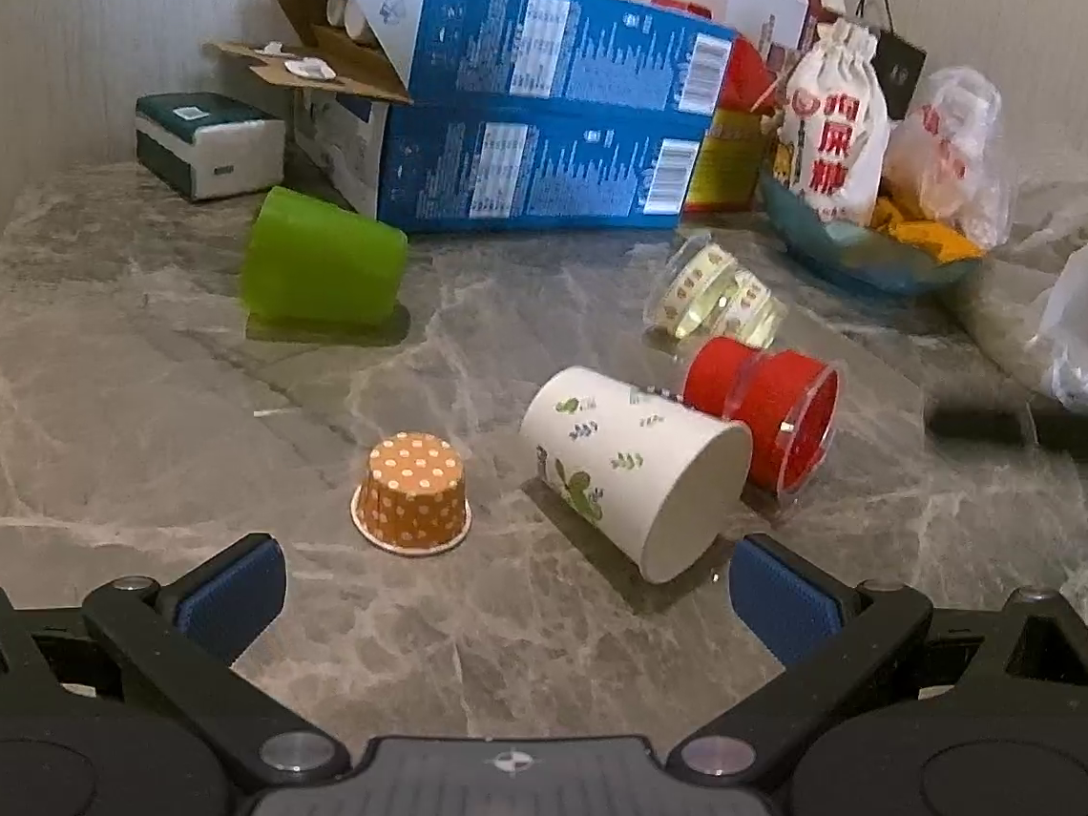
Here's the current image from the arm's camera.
> If the white leaf-printed paper cup at (651, 470) is to end up where the small orange dotted cup at (408, 504) is now, must it go left or right in the camera view?
left
> To decrease the gap between the white leaf-printed paper cup at (651, 470) and the green plastic cup at (323, 263) by moving only the white leaf-printed paper cup at (651, 470), do I sweep it left or right in the image?
left
> Taking the top-left corner as the origin, which would have the minimum y pixel coordinate, the small orange dotted cup at (408, 504) or the green plastic cup at (323, 263)?
the green plastic cup
